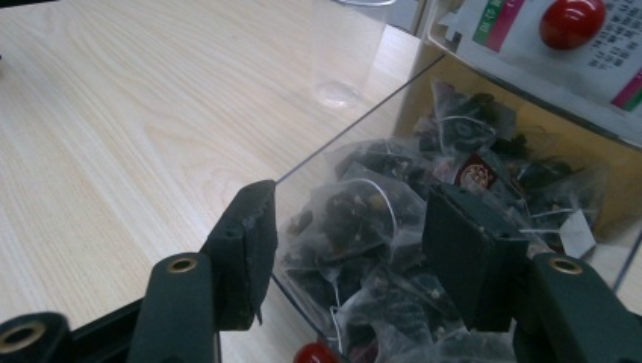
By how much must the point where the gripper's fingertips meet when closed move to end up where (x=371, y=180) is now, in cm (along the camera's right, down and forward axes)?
(1.5, -0.7, 3.8)

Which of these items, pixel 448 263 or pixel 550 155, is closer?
pixel 448 263

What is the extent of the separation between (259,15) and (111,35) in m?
0.18

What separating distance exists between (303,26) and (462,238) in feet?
1.33

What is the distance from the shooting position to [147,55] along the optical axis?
0.33m

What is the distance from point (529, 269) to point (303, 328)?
0.411 feet

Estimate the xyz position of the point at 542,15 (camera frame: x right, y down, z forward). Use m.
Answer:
(0.077, -0.057, 0.113)

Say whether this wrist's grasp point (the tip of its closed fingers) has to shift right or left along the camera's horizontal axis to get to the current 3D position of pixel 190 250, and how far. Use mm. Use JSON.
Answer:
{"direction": "left", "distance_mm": 84}

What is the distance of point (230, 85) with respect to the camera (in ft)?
1.02

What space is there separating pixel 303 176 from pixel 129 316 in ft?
0.33

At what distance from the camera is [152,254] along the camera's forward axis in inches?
7.29

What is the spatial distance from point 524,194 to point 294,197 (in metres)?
0.12

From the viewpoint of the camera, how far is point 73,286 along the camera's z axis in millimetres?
168

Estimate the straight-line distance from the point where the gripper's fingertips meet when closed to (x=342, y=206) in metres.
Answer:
0.03

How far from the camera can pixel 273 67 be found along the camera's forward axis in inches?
13.48

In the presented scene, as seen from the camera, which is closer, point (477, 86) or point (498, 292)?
point (498, 292)

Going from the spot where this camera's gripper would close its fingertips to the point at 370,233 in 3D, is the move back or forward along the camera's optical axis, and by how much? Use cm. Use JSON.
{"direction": "forward", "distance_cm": 2.7}

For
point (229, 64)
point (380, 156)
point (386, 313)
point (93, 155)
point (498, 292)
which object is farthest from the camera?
point (229, 64)

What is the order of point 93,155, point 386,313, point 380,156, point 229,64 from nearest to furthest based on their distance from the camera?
point 386,313
point 380,156
point 93,155
point 229,64

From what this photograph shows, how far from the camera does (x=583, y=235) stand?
0.515ft

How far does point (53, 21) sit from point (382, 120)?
39.9cm

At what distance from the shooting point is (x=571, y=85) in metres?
0.12

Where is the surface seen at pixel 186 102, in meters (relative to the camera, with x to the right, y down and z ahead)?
(-0.116, -0.069, 0.285)

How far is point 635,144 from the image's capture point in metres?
0.12

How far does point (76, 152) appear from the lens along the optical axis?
0.765ft

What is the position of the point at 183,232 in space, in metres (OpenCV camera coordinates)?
(-0.082, 0.031, 0.197)
